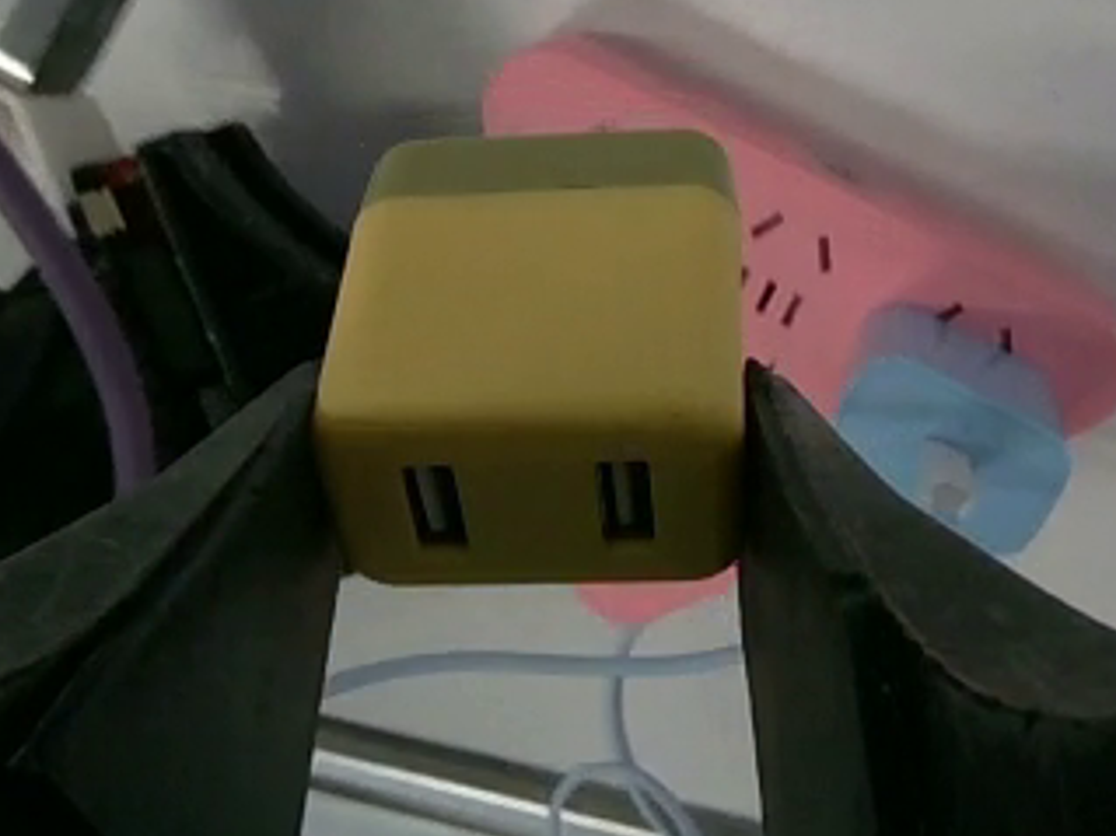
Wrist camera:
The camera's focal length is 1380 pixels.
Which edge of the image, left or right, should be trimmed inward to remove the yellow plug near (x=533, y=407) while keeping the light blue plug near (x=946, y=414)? Left.
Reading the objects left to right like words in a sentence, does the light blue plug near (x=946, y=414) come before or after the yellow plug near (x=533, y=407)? After.
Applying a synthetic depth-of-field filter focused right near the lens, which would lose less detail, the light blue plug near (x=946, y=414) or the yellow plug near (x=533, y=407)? The yellow plug.
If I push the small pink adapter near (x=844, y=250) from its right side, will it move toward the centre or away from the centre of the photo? Toward the centre.
